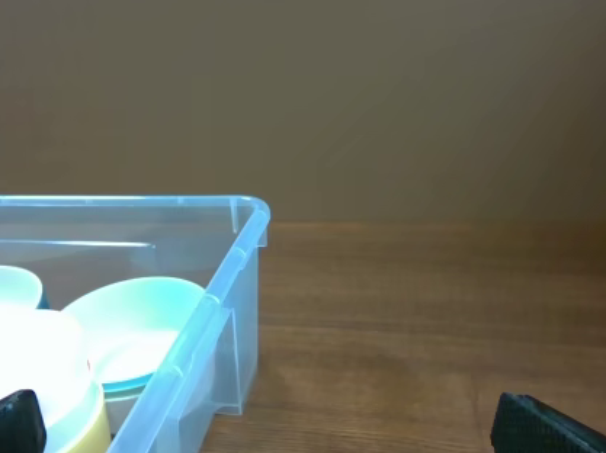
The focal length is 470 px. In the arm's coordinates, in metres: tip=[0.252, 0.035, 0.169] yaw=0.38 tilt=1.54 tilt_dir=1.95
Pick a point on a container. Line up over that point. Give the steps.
Container: at (89, 241)
Spot straight below the gripper: below the picture
Error right in the picture ~ -0.165 m
Error up in the picture ~ 0.279 m
Picture right, in the arm's axes = (cos(yaw), sin(yaw)) = (cos(0.38), sin(0.38)) = (0.929, 0.371)
Picture up, in the arm's axes = (-sin(yaw), cos(yaw)) = (-0.371, 0.929)
Move = error right * picture right + error up * picture up = -0.165 * (0.929, 0.371) + 0.279 * (-0.371, 0.929) = (-0.257, 0.198) m
New position = tip + move = (0.252, 0.035) + (-0.257, 0.198) = (-0.005, 0.233) m
Length of the move = sqrt((-0.257)**2 + 0.198**2) = 0.324 m
Lined up before the move (within 0.02 m)? 0.324 >= 0.02, so no
